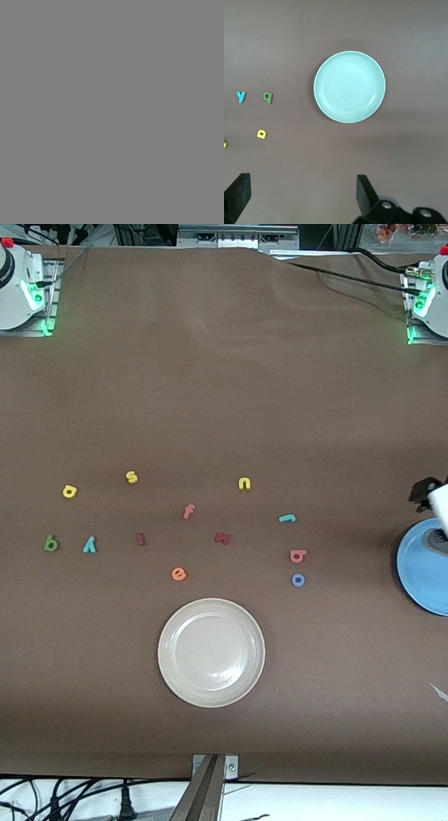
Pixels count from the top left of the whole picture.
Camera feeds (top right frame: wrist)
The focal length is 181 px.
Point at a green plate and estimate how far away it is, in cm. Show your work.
Pixel: (349, 87)
Edge pixels: (313, 87), (385, 87)
Apparent size = 385 − 313 = 72 px
Real size ≈ 19.8 cm
Depth = focal length × real size / apparent size = 181 × 19.8 / 72 = 49.8 cm
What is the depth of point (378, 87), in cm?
50.5
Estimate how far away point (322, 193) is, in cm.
60.1
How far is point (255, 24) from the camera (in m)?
0.493
